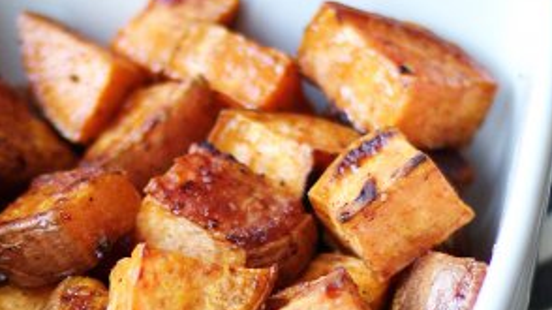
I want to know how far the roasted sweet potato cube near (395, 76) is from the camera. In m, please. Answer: 0.472 m.
